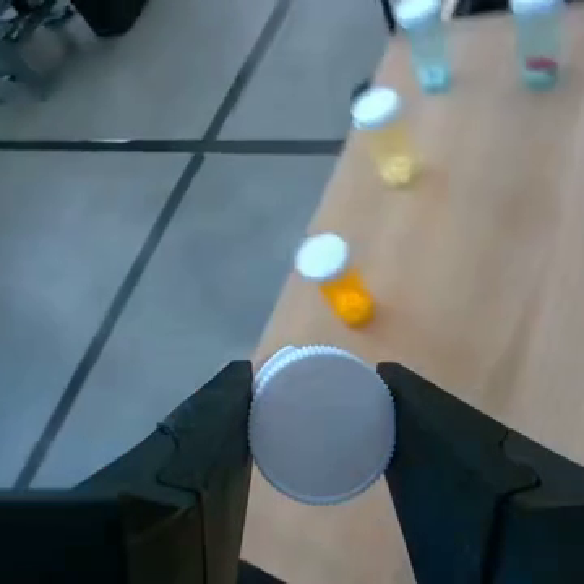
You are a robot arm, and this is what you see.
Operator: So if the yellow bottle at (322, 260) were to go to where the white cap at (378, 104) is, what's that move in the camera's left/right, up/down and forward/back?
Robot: Right 3.5 cm; up 9.0 cm; forward 3.8 cm
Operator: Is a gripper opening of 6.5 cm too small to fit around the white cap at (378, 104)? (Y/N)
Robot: N
